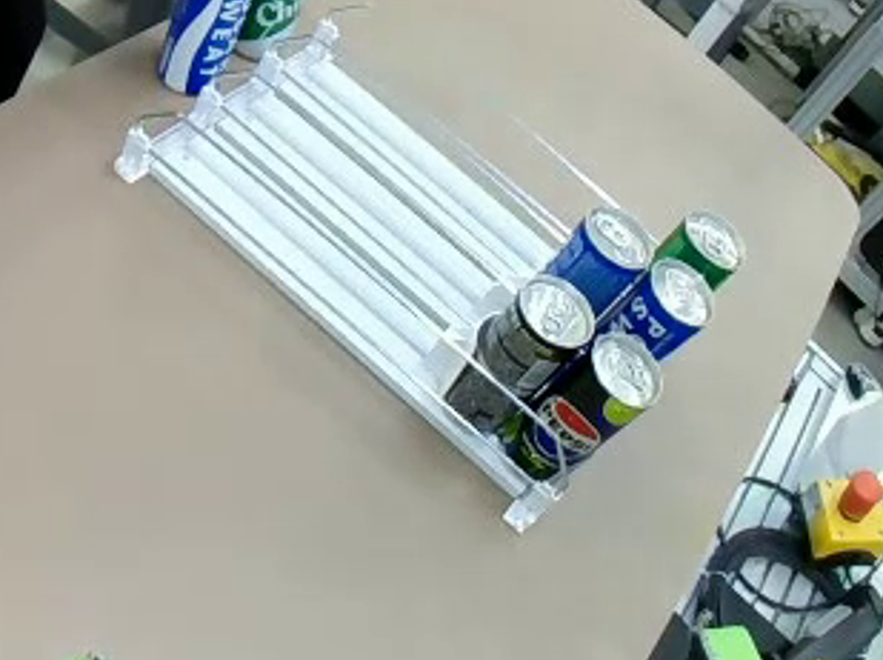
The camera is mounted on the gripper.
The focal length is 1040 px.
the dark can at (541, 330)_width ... 5.3 centimetres
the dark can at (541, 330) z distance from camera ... 60.2 centimetres
